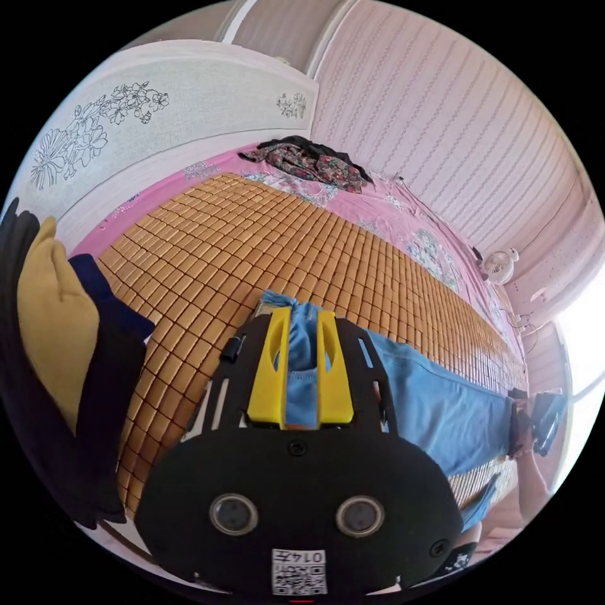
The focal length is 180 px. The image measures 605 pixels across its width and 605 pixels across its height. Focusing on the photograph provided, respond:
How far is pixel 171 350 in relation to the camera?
22.6 centimetres

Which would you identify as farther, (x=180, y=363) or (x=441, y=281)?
(x=441, y=281)

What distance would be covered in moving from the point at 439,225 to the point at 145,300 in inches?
64.94

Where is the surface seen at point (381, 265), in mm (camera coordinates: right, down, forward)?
(225, -125, 478)

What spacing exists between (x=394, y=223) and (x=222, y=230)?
0.730 m

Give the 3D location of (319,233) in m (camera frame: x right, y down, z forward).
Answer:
(0.044, -0.210, 0.469)

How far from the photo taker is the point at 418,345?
37.0 cm

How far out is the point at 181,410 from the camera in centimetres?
19.1

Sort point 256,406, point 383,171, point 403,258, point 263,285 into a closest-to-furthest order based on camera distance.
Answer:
point 256,406
point 263,285
point 403,258
point 383,171

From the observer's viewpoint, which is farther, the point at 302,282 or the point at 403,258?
the point at 403,258

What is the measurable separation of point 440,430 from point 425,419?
72 mm

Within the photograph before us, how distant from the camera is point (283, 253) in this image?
391mm

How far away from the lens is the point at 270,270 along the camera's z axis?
13.98 inches

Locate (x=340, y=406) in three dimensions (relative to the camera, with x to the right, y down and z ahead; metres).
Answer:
(0.015, 0.039, 0.063)

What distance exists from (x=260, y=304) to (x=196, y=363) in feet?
0.478

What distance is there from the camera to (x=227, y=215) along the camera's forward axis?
15.89 inches

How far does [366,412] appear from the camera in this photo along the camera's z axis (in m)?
0.060

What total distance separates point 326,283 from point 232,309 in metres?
0.202

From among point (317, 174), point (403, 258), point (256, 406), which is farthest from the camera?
point (317, 174)

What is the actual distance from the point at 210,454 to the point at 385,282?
19.27 inches

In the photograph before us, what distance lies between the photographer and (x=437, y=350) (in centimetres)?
38.7

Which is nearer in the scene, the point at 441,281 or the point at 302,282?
the point at 302,282

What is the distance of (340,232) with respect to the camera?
1.660 ft
